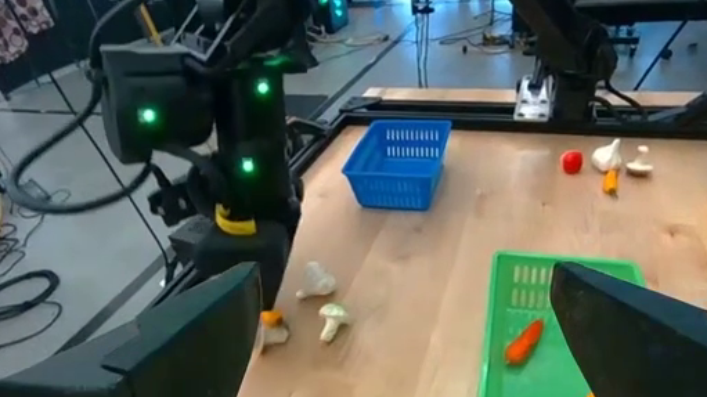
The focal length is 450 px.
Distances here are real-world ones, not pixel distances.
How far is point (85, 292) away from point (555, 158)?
6.404 ft

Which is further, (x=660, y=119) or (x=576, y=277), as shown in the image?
(x=660, y=119)

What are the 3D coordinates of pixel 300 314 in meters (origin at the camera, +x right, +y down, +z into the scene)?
(-0.051, 0.113, 0.432)

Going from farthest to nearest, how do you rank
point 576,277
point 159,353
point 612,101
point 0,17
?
point 0,17 → point 612,101 → point 576,277 → point 159,353

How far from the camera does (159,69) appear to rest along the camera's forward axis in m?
0.310

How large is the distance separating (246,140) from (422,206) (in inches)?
10.25

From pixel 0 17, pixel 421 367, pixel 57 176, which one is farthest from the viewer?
pixel 0 17

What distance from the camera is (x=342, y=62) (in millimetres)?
3930

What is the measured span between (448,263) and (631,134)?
370mm

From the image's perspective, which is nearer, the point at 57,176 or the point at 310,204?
the point at 310,204

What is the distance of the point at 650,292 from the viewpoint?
83 millimetres

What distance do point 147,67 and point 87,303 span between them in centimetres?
185.9

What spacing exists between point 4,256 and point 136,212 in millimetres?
620

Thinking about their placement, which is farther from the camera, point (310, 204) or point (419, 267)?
point (310, 204)

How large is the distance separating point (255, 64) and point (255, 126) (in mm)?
45

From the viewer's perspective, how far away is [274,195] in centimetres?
36.6

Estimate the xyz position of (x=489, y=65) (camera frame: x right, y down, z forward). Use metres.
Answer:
(1.026, -1.001, 3.386)

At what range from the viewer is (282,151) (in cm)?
36.5

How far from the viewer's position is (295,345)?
1.316 ft

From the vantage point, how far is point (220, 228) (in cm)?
32.5

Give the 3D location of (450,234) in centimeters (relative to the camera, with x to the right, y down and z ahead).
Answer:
(10.9, 4.1, 50.3)

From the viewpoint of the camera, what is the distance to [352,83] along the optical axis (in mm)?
3446

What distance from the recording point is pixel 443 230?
1.673ft
